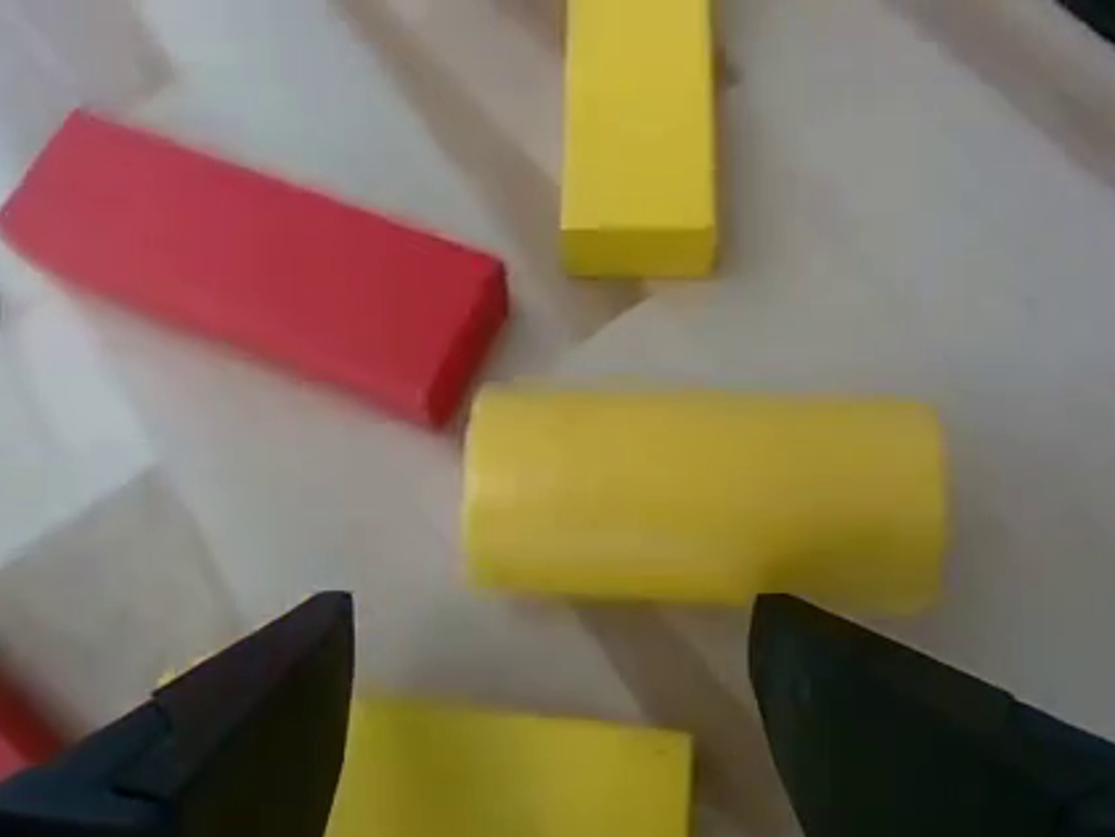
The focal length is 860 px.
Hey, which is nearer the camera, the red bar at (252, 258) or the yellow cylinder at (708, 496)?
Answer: the yellow cylinder
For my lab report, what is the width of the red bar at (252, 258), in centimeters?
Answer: around 3.0 cm
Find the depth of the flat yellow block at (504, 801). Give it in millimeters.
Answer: around 112 mm
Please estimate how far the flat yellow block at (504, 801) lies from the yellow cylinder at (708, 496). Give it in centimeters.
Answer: around 4.7 cm
